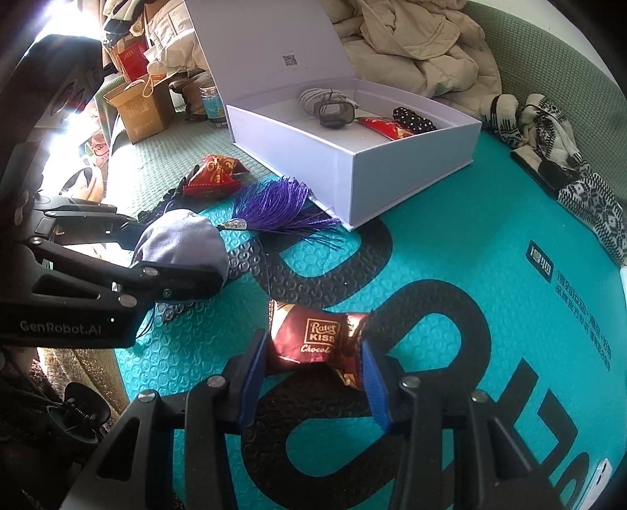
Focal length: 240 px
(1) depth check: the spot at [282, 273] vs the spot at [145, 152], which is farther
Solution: spot at [145, 152]
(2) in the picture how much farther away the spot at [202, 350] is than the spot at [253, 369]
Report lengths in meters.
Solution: 0.039
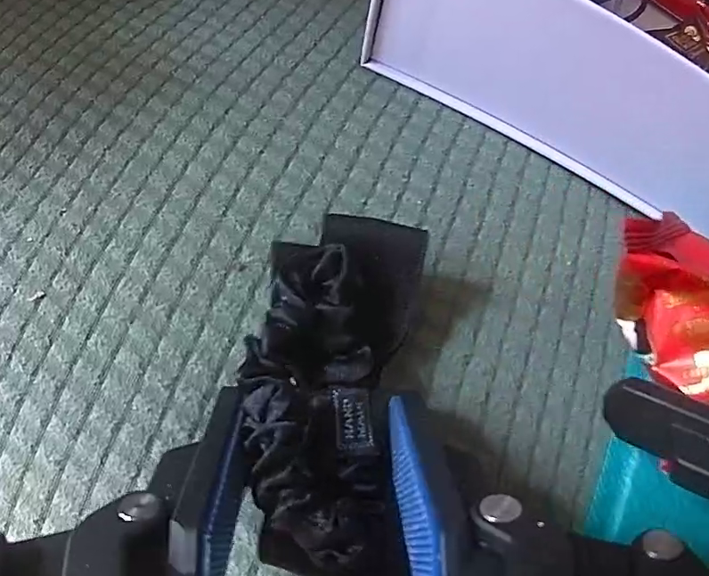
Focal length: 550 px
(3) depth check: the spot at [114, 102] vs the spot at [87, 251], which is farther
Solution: spot at [114, 102]
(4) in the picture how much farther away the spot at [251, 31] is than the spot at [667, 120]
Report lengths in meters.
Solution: 0.040
